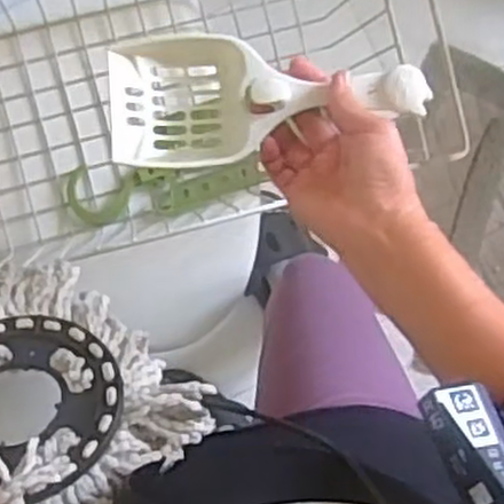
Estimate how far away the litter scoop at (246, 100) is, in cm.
60.8
